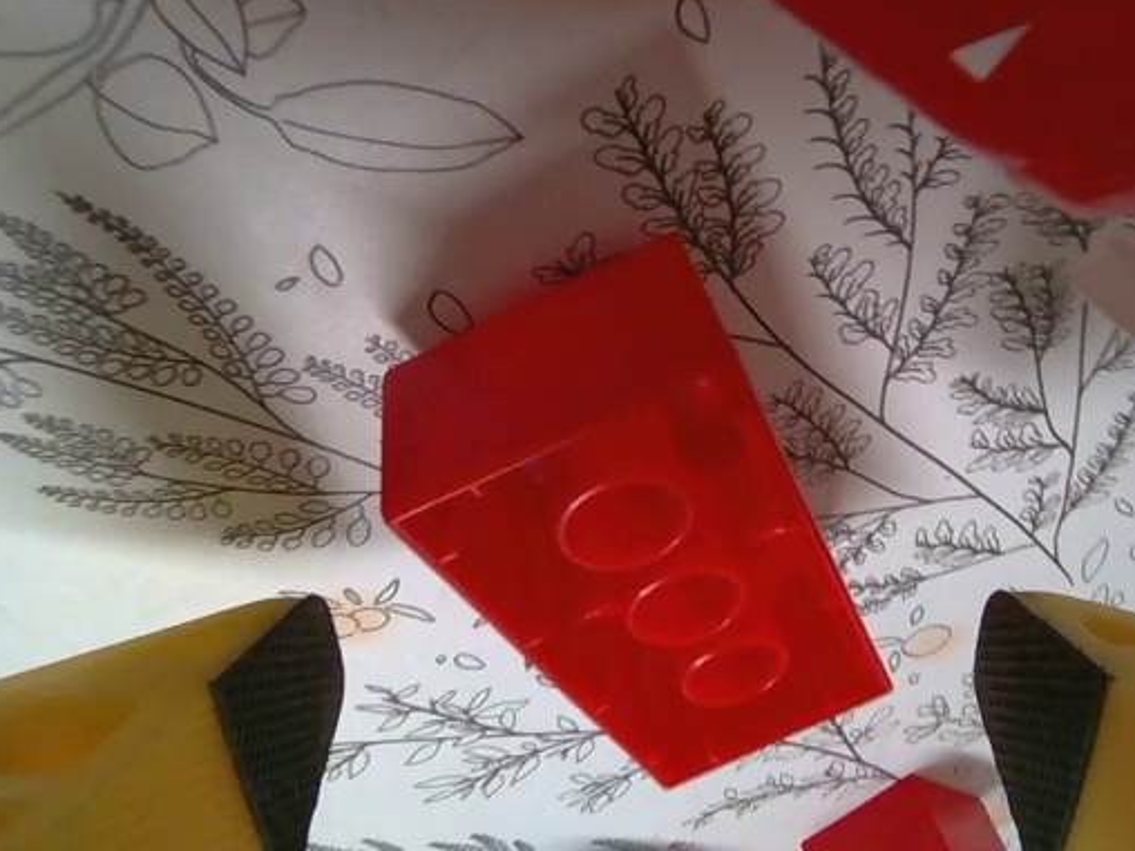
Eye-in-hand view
(1) Estimate how far from the lens the red brick is.
(a) 37.2 centimeters
(b) 8.2 centimeters
(c) 17.5 centimeters
(d) 79.3 centimeters
Solution: (b)
(2) How wide must the gripper open to fit around the red brick?
(a) 1.6 centimeters
(b) 12.5 centimeters
(c) 6.3 centimeters
(d) 3.2 centimeters
Solution: (d)
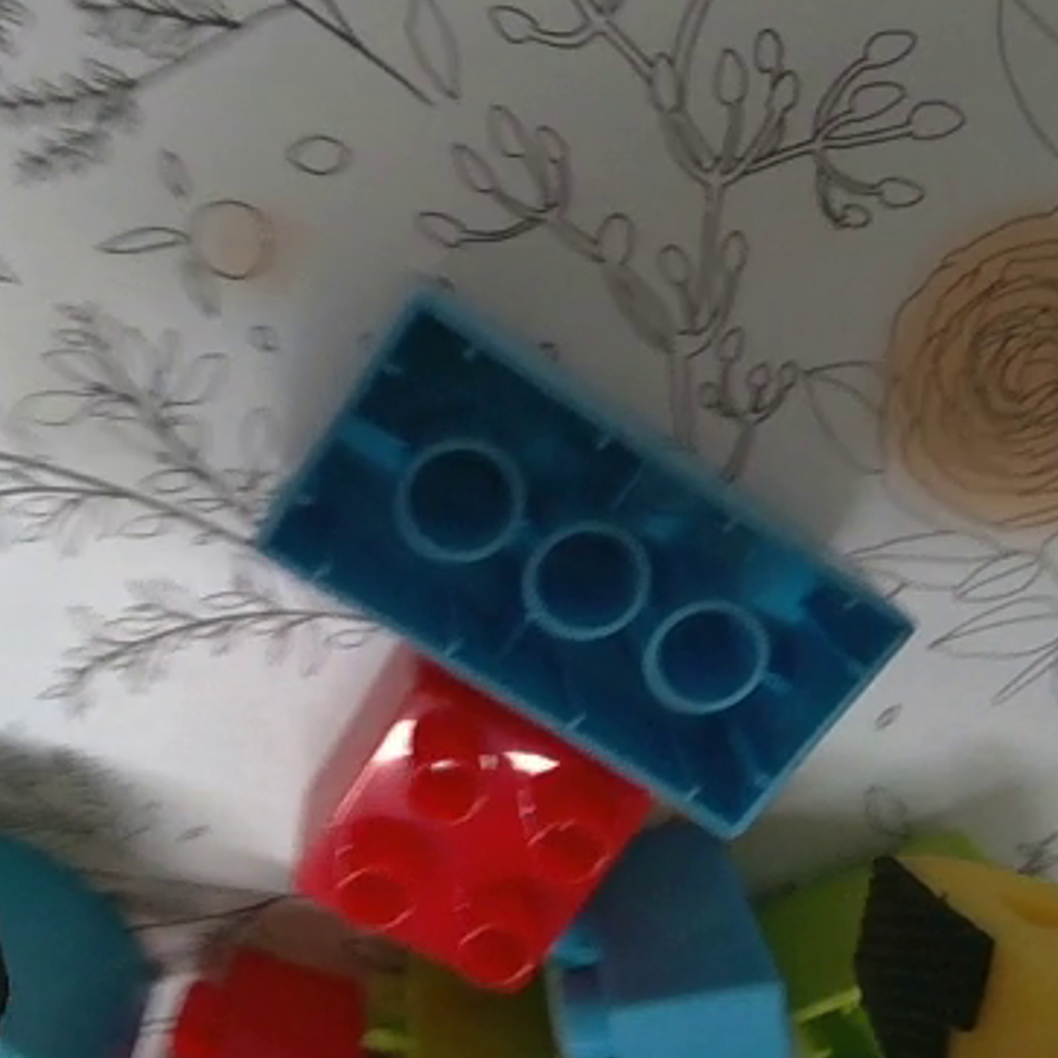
(3) Estimate how far from the lens the small red brick at column 467, row 852 is.
(a) 5.6 centimeters
(b) 20.2 centimeters
(c) 8.6 centimeters
(d) 13.2 centimeters
Solution: (d)
(4) How wide must the gripper open to fit around the small red brick at column 467, row 852?
(a) 1.6 centimeters
(b) 3.1 centimeters
Solution: (b)
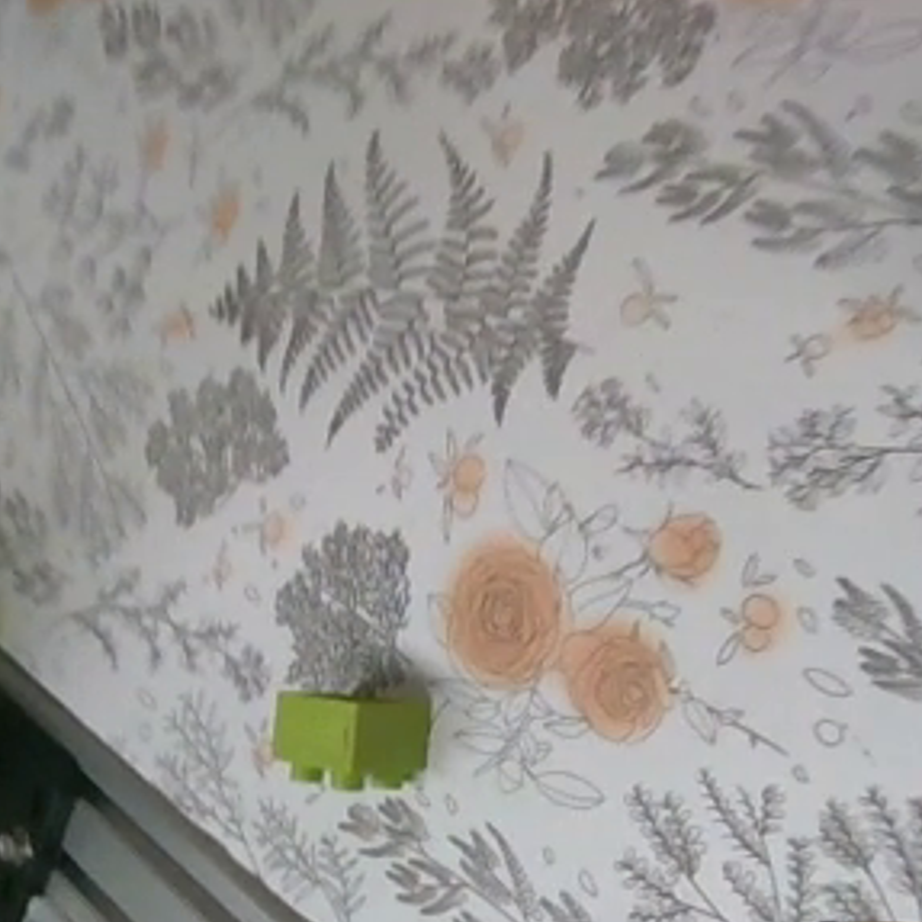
(5) Estimate how far from the lens the lime green brick is.
(a) 15.4 centimeters
(b) 22.8 centimeters
(c) 10.4 centimeters
(d) 33.7 centimeters
Solution: (d)
(6) How wide must the gripper open to fit around the lime green brick?
(a) 3.9 centimeters
(b) 2.5 centimeters
Solution: (b)
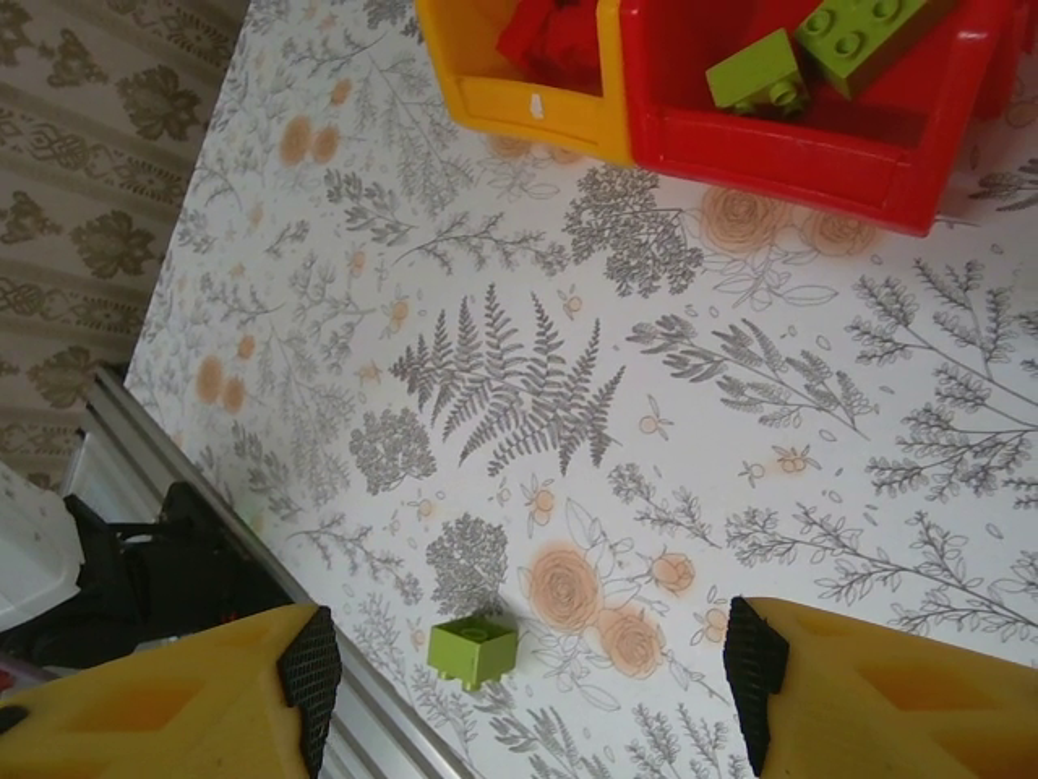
(7) Estimate how far from the lens the small green brick is.
(a) 15.2 centimeters
(b) 29.4 centimeters
Solution: (b)
(8) How wide must the gripper open to fit around the small green brick?
(a) 8.4 centimeters
(b) 4.3 centimeters
(c) 16.4 centimeters
Solution: (b)
